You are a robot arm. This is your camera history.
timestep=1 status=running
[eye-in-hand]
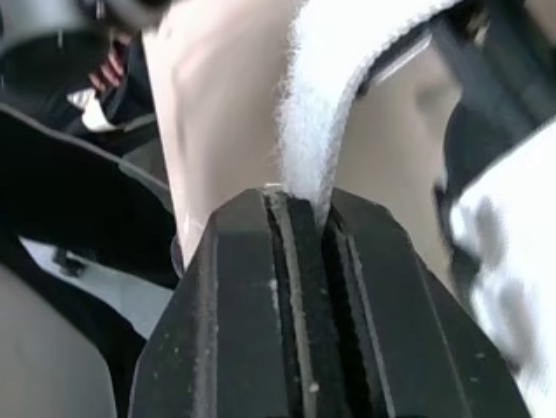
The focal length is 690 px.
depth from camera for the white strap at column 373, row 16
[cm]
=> 7.5 cm
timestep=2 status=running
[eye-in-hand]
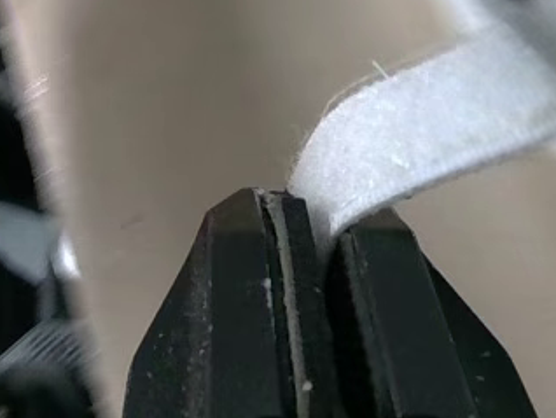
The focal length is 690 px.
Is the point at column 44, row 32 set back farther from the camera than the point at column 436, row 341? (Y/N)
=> Y
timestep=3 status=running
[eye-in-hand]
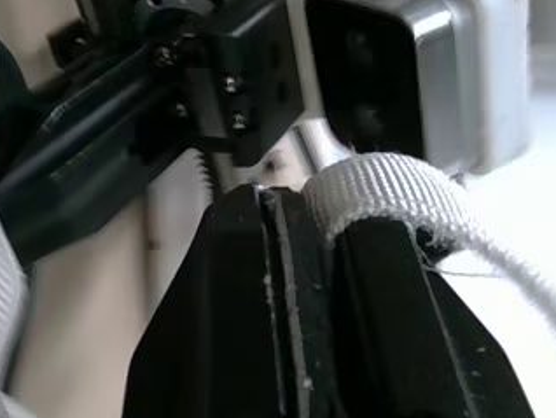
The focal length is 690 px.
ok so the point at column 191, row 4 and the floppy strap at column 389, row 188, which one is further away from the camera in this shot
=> The point at column 191, row 4
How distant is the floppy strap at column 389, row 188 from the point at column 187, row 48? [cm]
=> 8.8 cm
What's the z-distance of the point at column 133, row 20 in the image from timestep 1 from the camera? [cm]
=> 32.6 cm
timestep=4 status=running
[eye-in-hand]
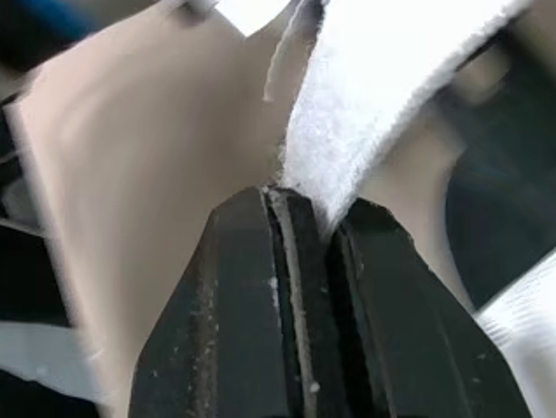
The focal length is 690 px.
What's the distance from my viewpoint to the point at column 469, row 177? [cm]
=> 17.9 cm
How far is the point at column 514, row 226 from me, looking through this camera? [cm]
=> 16.9 cm
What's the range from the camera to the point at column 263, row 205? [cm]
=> 7.7 cm
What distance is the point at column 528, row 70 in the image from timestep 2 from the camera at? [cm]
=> 7.6 cm
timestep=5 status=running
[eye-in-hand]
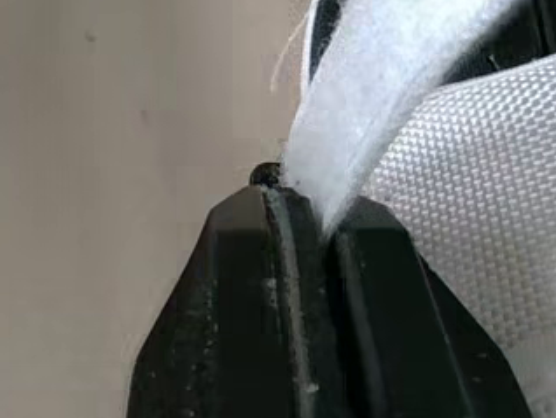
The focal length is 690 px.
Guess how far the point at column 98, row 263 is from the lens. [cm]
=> 15.1 cm
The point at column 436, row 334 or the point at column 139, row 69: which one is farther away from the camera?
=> The point at column 139, row 69
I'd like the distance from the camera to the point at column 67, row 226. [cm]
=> 15.3 cm
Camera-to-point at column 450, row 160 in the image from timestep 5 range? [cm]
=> 10.3 cm
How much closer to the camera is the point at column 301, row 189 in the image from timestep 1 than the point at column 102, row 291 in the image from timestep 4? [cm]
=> 17.6 cm
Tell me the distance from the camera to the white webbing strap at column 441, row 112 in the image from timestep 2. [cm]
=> 7.6 cm
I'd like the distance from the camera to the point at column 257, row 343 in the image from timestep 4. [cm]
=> 6.2 cm
